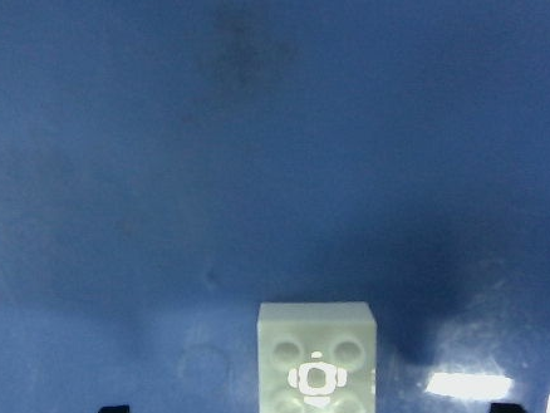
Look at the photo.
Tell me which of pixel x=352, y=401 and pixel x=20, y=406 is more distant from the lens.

Pixel x=20, y=406 is deeper.

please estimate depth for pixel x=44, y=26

6.6 inches or so.

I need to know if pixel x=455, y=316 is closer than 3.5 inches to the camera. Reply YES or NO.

NO

